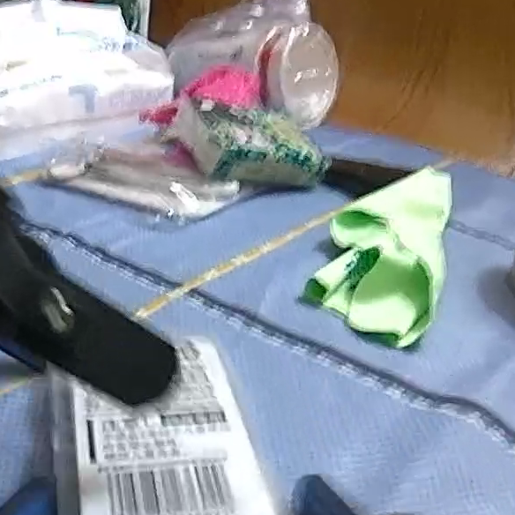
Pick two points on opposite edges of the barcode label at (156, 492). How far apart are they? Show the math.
Physical span ≈ 2.3 cm
Edges: (110, 498), (228, 485)
Span in pixels = sqrt((228 - 110)^2 + (498 - 485)^2) = 119 px
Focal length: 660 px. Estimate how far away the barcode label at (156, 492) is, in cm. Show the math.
Distance from the camera = focal length * physical span / span in pixels = 660 * 2.3 / 119 = 12.8 cm
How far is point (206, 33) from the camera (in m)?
0.56
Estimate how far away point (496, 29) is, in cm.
47.0
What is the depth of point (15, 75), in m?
0.38
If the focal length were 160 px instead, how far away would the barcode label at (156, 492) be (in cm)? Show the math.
Distance from the camera = focal length * physical span / span in pixels = 160 * 2.3 / 119 = 3.1 cm
